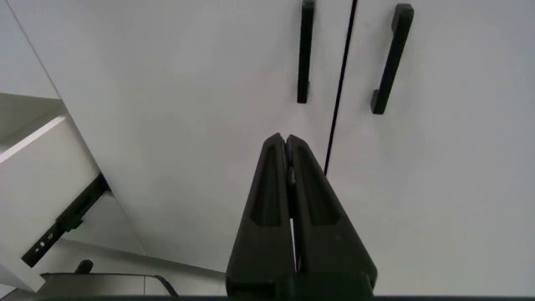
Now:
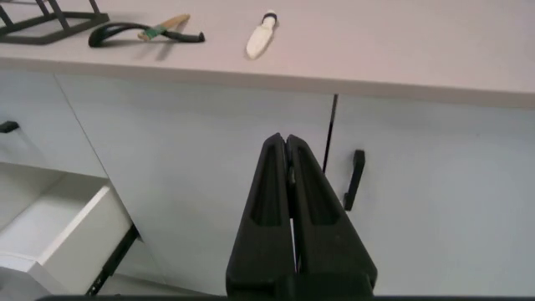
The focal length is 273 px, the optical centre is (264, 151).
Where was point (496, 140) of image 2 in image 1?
out of view
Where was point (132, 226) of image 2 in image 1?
[99, 175]
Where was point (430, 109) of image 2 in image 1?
out of view
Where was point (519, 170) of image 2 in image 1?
out of view
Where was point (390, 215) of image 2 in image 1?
[436, 130]
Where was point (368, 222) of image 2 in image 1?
[403, 145]
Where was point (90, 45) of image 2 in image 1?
out of view
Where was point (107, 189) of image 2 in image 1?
[63, 118]
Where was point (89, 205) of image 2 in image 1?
[36, 133]
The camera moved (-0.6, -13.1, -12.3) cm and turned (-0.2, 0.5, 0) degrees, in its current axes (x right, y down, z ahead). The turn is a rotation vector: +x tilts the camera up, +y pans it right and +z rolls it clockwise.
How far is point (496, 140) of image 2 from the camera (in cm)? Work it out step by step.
In image 1: out of view, so can't triangulate
Estimated depth ≈ 32.8 cm
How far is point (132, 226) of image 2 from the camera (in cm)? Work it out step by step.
In image 1: (99, 175)
Lens distortion: small
Without the rotation = (99, 175) rotated by (0.2, -0.5, 0) degrees = (96, 174)
Parallax in y = 174 - 226 = -52 px
Pixels from centre = 174 - 151 = 23 px
Depth = (focal length * move down - pixels from centre * move ahead) / parallax = (273 * (-13.1) - 23 * (-12.3)) / (-52) = (-3576.3 - (-282.9)) / (-52) = -3293.4 / (-52) = 63.3 cm
